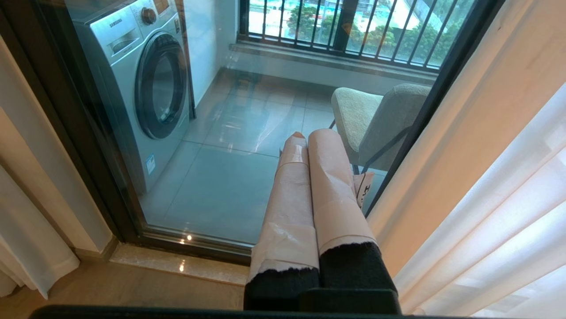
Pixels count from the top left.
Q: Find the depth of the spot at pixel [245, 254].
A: Roughly 1.217 meters.
